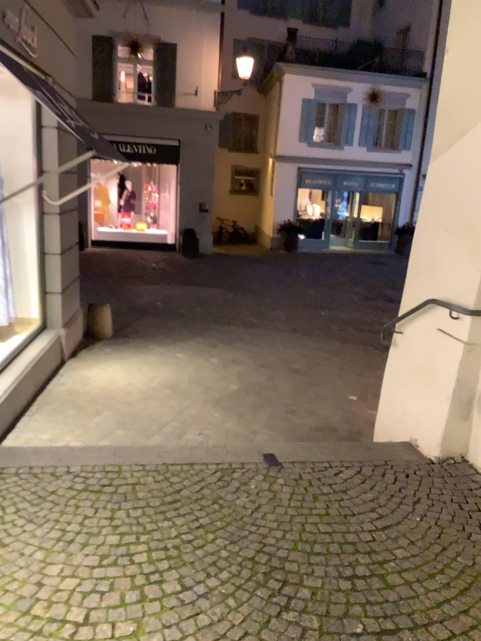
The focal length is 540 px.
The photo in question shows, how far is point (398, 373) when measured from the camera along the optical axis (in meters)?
3.69

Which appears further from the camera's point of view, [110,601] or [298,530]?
[298,530]

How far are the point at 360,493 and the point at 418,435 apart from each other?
0.78m

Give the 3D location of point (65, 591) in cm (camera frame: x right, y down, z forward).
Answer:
(-60, 95, 184)

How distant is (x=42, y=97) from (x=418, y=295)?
260 centimetres

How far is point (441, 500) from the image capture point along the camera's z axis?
2.58 meters

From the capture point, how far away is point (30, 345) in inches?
190

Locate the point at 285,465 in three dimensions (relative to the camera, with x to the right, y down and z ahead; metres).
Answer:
(0.25, 0.82, 2.90)

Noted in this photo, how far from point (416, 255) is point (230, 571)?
2.26 meters

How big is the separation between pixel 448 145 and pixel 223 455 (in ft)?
7.52

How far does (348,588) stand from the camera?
1927 millimetres

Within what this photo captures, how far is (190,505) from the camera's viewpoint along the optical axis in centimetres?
244

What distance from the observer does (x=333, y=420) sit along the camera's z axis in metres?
4.52

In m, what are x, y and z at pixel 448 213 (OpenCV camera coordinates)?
(1.25, -0.60, 3.22)

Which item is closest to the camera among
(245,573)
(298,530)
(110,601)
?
(110,601)

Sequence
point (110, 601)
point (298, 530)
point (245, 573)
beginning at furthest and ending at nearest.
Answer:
1. point (298, 530)
2. point (245, 573)
3. point (110, 601)

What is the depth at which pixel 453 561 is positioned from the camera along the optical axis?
2121mm

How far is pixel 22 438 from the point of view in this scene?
379cm

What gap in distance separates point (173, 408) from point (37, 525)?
2408mm

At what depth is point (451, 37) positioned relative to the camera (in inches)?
129

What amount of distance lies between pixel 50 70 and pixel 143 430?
125 inches
